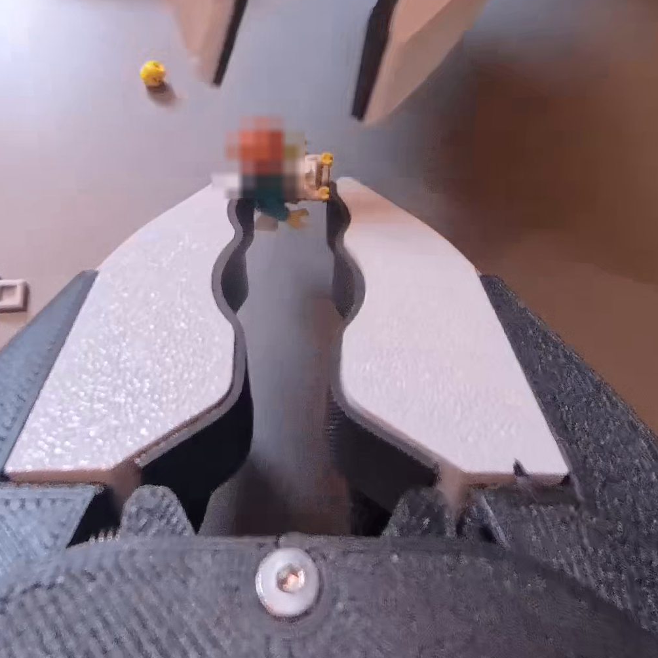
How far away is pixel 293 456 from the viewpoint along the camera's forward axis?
156mm

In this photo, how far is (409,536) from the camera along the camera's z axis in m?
0.063

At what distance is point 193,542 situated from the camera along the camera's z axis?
5.7 cm

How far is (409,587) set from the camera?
0.185ft

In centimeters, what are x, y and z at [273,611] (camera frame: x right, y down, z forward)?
(-0.6, 2.6, 5.7)

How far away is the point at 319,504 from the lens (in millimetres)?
156

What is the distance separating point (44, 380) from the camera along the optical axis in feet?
0.243

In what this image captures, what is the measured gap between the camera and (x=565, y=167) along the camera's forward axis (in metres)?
0.202

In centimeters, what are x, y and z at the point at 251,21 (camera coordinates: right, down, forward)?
(-3.1, -11.9, 18.2)

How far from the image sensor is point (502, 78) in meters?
0.205

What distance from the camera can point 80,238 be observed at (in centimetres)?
15.2
